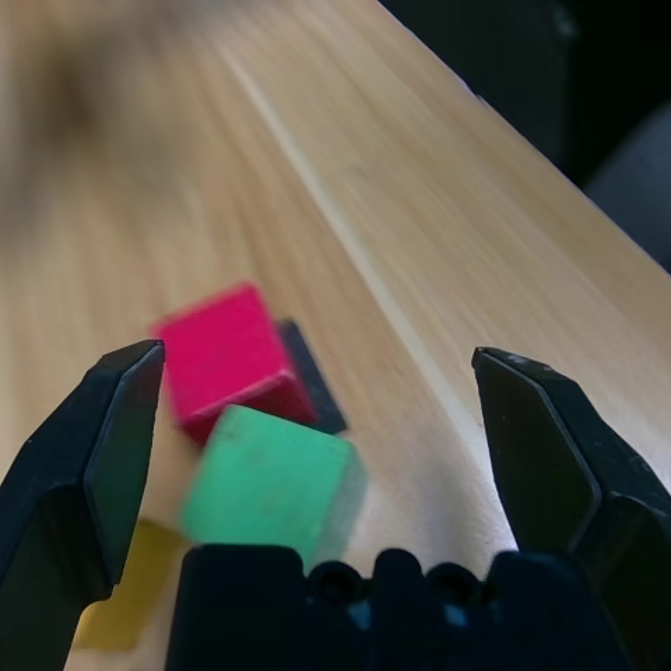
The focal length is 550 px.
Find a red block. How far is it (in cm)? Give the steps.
Location: (227, 355)
Endpoints: (171, 401), (286, 349)
Span in the image = sqrt((286 - 171)^2 + (401 - 349)^2) = 126 px
True span: about 3.8 cm
Depth = focal length * true span / span in the image = 550 * 3.8 / 126 = 16.6 cm
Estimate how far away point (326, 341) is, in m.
0.209
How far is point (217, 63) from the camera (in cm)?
32.8
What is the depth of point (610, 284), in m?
0.188
